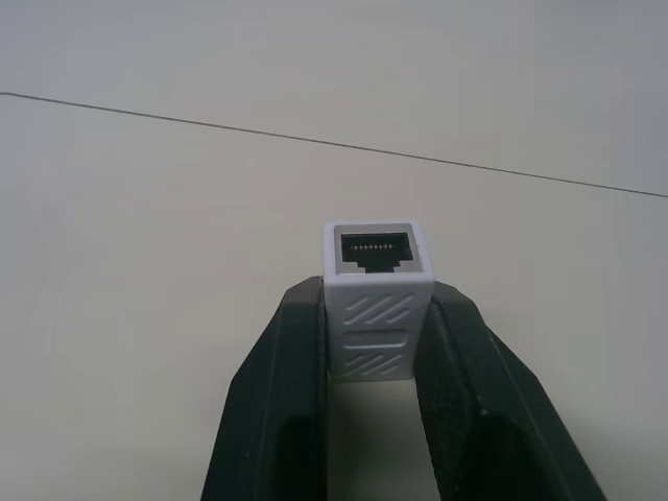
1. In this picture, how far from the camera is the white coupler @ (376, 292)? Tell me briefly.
The camera depth at the white coupler @ (376, 292) is 7.8 cm.
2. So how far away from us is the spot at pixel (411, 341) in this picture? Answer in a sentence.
From the viewpoint of this photo, the spot at pixel (411, 341) is 8.5 cm away.
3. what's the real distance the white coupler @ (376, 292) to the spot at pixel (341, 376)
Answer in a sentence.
The distance from the white coupler @ (376, 292) to the spot at pixel (341, 376) is 2.6 cm.
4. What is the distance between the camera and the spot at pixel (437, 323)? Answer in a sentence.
Relative to the camera, the spot at pixel (437, 323) sits at a depth of 7.5 cm.
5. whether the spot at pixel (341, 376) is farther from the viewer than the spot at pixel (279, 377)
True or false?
true
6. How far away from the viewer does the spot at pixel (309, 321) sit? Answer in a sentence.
The spot at pixel (309, 321) has a depth from the camera of 7.4 cm.
